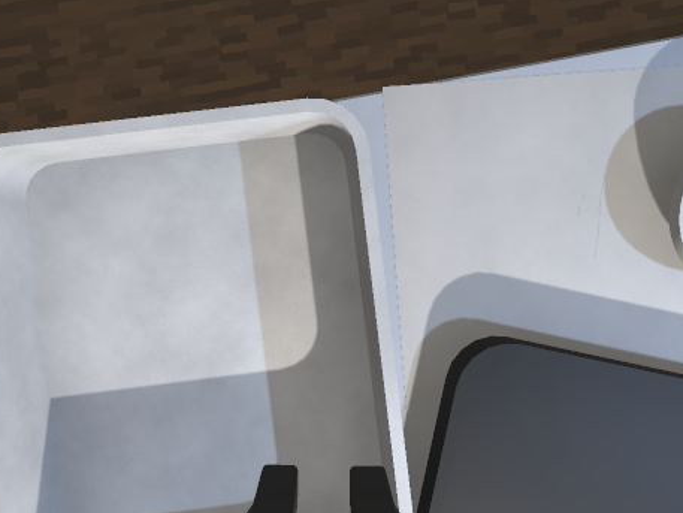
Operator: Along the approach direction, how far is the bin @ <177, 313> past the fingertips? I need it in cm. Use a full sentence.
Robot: For the fingertips to be even with the bin @ <177, 313>, the arm must advance 18.4 centimetres.
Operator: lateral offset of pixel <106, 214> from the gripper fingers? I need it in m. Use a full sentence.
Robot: Laterally, pixel <106, 214> lies away from the gripper tips by 0.133 metres left.
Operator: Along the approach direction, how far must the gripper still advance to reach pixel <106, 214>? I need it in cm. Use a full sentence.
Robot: The approach-axis offset between the TCP and pixel <106, 214> is 18.1 centimetres.
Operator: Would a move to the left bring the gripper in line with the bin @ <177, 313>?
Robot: yes
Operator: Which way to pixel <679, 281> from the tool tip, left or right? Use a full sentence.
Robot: The lateral correction needed for pixel <679, 281> is to the right.
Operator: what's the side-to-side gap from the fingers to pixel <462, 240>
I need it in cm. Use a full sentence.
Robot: I need to move sideways to line up with pixel <462, 240>, and the move is 8.7 centimetres right.
